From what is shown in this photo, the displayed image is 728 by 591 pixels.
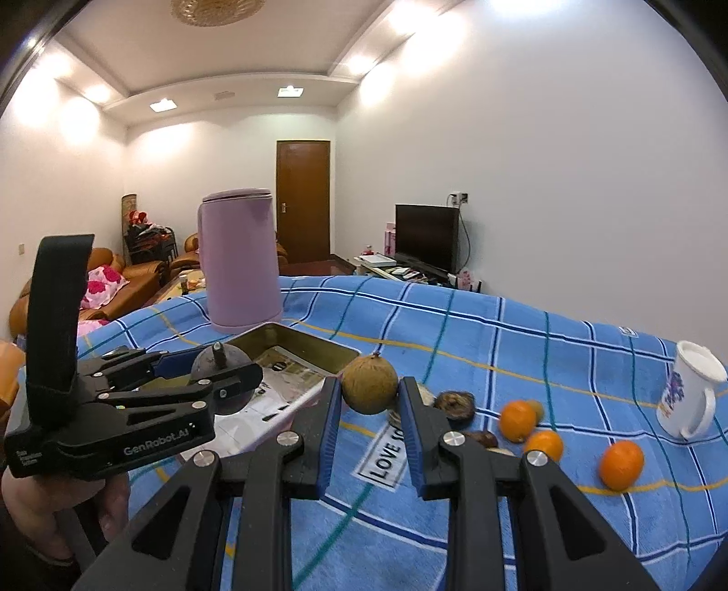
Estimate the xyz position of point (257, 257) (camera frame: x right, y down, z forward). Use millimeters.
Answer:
(-172, -87, 408)

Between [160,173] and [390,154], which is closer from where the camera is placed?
[390,154]

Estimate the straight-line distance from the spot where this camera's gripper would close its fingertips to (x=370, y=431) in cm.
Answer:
13.2

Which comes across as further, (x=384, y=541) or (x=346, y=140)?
(x=346, y=140)

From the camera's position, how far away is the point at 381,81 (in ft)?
7.696

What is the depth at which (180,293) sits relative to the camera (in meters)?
1.606

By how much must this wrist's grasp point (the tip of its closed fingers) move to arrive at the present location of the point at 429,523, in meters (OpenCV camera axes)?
(0.042, 0.108, 0.020)

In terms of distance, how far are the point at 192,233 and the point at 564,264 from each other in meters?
4.503

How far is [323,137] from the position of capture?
3.852 m

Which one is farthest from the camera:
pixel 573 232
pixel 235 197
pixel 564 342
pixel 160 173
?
pixel 160 173

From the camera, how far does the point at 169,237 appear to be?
314.0 centimetres

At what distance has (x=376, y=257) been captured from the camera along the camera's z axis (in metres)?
2.498

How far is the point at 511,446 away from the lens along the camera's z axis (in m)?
0.211

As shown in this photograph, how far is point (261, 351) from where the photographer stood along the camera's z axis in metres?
0.351

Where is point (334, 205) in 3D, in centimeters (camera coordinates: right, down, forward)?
(-53.4, -175.4, 428.2)

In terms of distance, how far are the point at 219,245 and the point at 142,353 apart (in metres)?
0.257

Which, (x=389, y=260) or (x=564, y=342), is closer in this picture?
(x=564, y=342)

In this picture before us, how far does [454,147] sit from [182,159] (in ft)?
12.834

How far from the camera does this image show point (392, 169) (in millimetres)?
2503

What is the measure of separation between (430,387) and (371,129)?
3344 millimetres

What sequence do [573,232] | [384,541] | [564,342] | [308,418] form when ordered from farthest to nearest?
[573,232] → [564,342] → [384,541] → [308,418]

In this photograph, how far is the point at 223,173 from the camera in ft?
11.349

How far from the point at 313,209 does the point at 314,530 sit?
4550 millimetres

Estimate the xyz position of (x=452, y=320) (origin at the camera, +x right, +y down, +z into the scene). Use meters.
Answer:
(0.123, 0.010, 0.393)

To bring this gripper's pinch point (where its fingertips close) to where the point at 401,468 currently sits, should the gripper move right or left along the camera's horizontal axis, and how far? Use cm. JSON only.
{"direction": "right", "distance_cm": 2.6}

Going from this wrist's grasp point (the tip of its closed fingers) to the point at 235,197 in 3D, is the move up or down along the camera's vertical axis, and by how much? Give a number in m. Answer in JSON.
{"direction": "up", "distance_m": 0.209}

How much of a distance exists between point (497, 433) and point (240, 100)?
479.7cm
